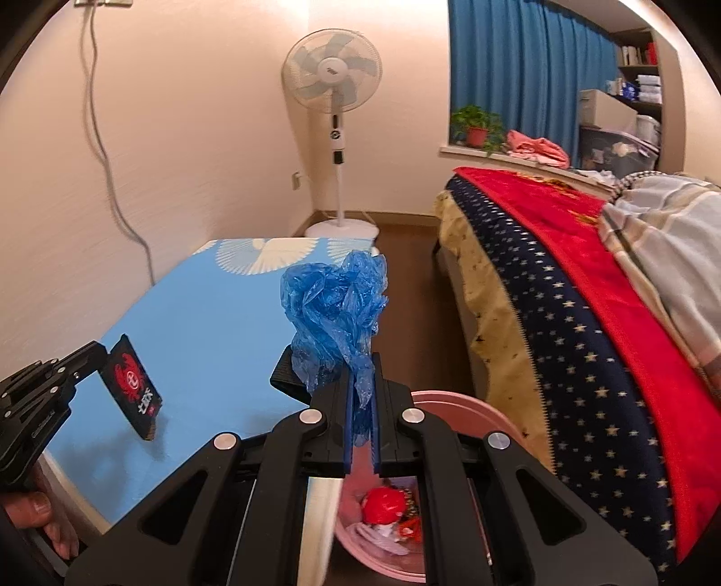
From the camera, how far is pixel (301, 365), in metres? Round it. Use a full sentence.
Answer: Seen from the camera, pixel (301, 365) lies at a depth of 0.13 m.
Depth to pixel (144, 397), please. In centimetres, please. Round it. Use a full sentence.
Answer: In this image, the depth of pixel (144, 397) is roughly 18 cm.
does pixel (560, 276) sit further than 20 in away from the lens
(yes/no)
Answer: No
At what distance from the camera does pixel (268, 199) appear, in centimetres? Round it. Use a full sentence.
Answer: The distance from the camera to pixel (268, 199) is 103 cm.
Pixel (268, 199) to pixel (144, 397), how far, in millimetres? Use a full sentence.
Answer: The distance from pixel (268, 199) to pixel (144, 397) is 993 mm.
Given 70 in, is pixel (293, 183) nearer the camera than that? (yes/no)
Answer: Yes
